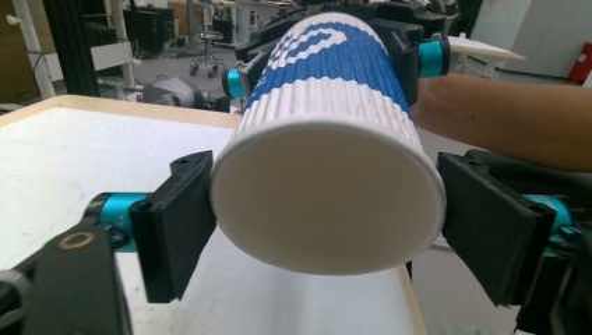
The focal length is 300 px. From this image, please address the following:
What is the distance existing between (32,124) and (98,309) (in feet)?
1.69

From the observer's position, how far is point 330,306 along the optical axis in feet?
0.73

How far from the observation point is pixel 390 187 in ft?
0.26

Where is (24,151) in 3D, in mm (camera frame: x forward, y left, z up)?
(362, 327, 19)

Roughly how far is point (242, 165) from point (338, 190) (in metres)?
0.03

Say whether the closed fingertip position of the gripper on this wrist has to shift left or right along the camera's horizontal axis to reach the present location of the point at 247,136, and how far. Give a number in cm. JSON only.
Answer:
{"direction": "left", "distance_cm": 2.1}

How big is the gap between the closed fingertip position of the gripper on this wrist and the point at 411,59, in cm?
6.2

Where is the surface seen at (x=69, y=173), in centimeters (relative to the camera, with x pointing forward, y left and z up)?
(33.0, 25.0, -0.7)

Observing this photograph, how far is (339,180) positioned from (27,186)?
1.190ft

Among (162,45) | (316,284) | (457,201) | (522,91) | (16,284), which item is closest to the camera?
(16,284)

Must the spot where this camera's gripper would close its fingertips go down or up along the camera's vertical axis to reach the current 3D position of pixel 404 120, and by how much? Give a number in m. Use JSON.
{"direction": "up", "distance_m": 0.020}

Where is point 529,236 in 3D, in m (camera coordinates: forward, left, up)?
(0.065, -0.050, -0.015)

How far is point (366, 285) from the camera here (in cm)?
24.2

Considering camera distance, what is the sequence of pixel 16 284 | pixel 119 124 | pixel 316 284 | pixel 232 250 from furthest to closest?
pixel 119 124 → pixel 232 250 → pixel 316 284 → pixel 16 284

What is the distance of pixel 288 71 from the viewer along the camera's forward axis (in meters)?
0.09

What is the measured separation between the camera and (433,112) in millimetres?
298

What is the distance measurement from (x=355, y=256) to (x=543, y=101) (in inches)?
11.60

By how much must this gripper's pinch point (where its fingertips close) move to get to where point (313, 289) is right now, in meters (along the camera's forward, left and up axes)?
(0.119, -0.004, -0.087)

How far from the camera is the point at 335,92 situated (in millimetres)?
78

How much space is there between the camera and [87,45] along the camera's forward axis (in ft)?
3.75

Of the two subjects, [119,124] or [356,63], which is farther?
[119,124]

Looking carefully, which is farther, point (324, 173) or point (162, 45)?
point (162, 45)

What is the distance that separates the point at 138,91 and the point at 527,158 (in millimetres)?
2552

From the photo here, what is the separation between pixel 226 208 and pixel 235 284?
0.16 m

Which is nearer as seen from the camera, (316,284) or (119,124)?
(316,284)

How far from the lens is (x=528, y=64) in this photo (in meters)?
4.04

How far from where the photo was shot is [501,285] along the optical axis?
0.07 m
